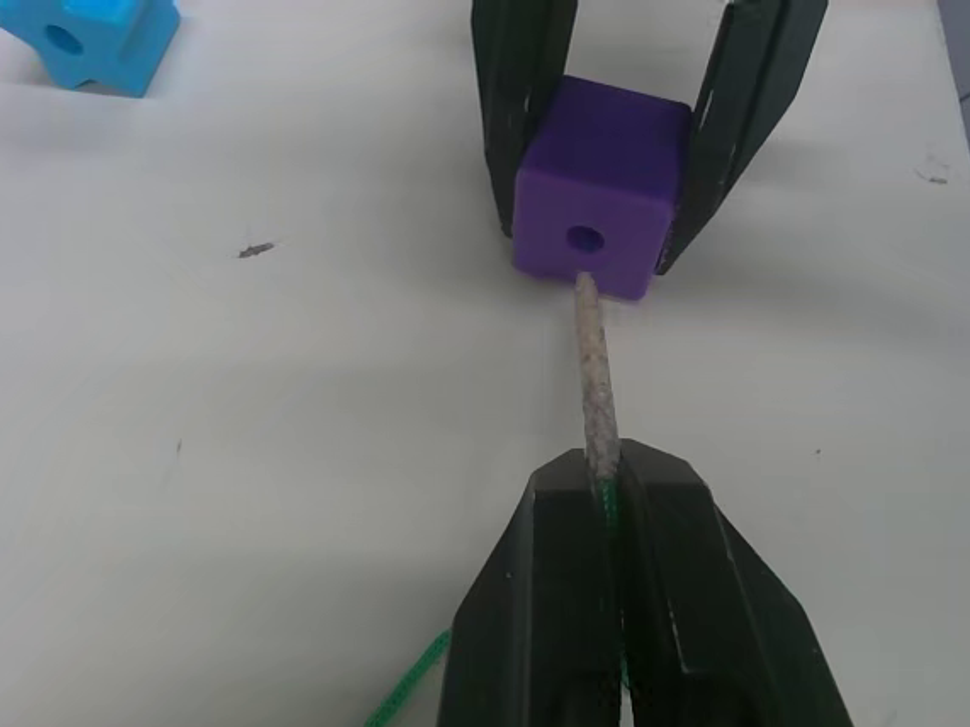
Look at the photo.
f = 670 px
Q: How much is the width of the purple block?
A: 2.8 cm.
